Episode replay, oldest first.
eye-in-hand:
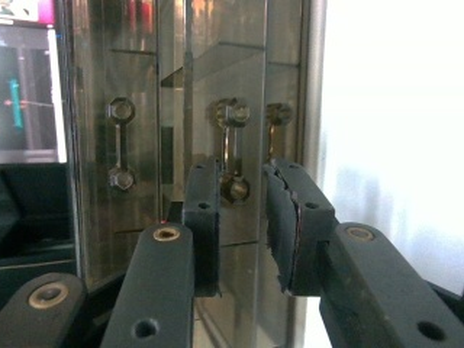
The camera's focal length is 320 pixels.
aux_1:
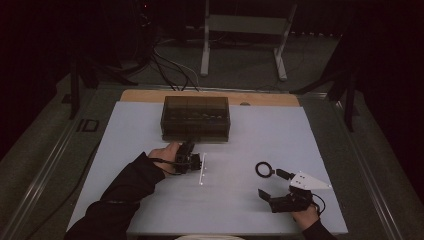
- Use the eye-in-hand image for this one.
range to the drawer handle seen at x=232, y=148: 4.6 in
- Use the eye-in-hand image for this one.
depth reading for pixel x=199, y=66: 4.2 in
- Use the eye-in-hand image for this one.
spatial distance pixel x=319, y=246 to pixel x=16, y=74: 70.4 in
